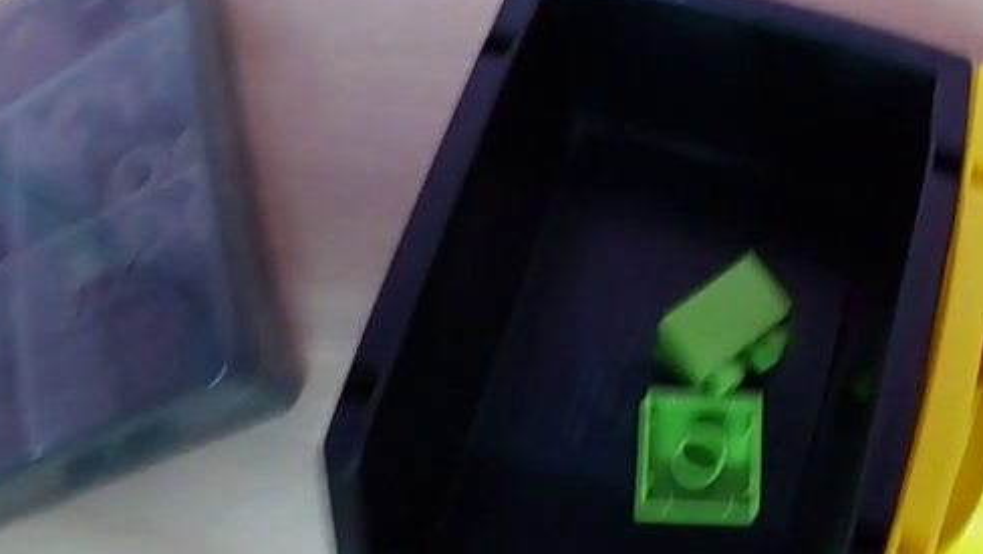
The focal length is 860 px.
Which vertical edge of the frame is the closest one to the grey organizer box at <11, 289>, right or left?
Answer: left
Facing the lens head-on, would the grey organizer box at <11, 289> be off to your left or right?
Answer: right
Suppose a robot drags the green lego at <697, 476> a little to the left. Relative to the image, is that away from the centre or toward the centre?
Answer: toward the centre
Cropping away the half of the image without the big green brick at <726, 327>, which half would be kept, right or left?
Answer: right
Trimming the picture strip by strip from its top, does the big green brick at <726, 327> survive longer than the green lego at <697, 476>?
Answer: no
